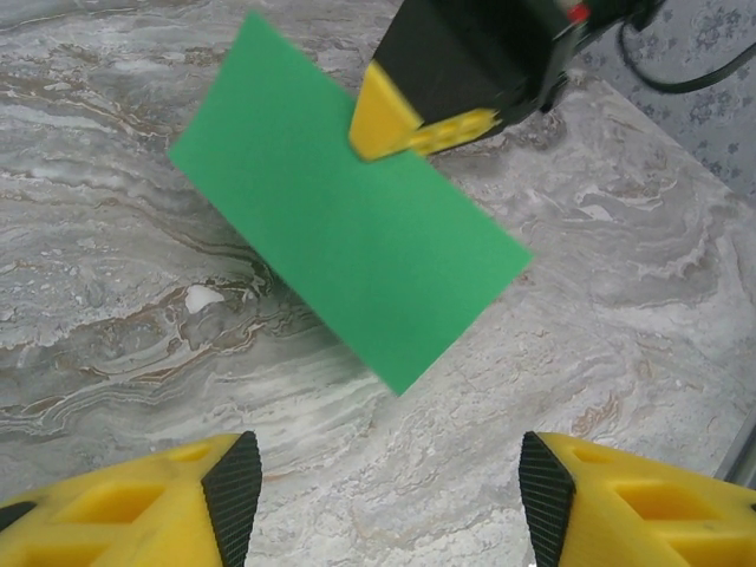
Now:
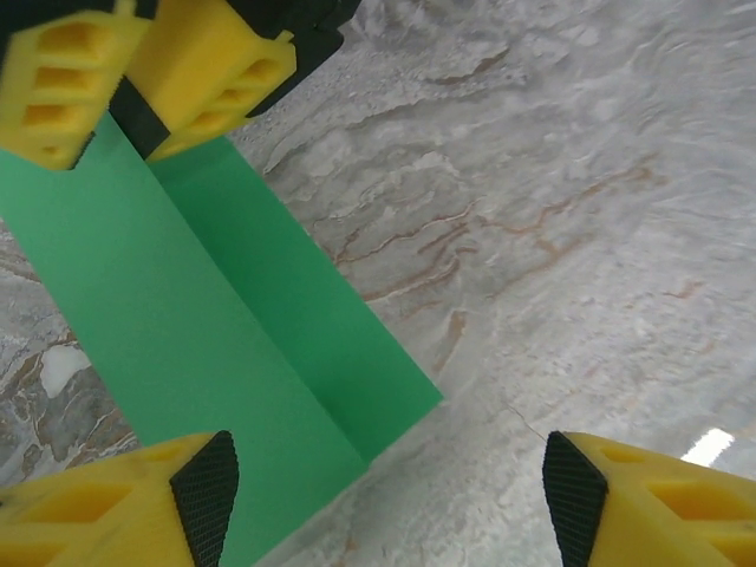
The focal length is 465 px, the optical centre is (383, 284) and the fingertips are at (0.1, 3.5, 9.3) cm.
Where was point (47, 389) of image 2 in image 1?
[189, 308]
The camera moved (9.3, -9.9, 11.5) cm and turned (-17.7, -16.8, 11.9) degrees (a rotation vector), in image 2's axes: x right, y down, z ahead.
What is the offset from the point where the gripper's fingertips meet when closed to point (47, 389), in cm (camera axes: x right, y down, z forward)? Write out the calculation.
Match in image 1: (189, 308)
Lens distortion: small
With the camera's turn undone = (189, 308) rotated by (17.7, 16.8, -11.9) degrees = (327, 190)
Parallax in x = 327 - 47 = 280 px
Pixels from centre = 327 - 383 = -56 px
Depth = (focal length × move right - pixels from centre × move ahead) / parallax = (465 × 9.3 - (-56) × 11.5) / 280 = (4324.5 - (-644)) / 280 = 4968.5 / 280 = 17.7 cm
Right of the camera ≈ -13.0 cm
Down from the camera ≈ 4.1 cm
Offset = (right, down, depth) - fingertips = (-13.0, 4.1, 17.7) - (0.1, 3.5, 9.3) = (-13.1, 0.6, 8.4) cm
If I closed now, would that point be between the fingertips? no
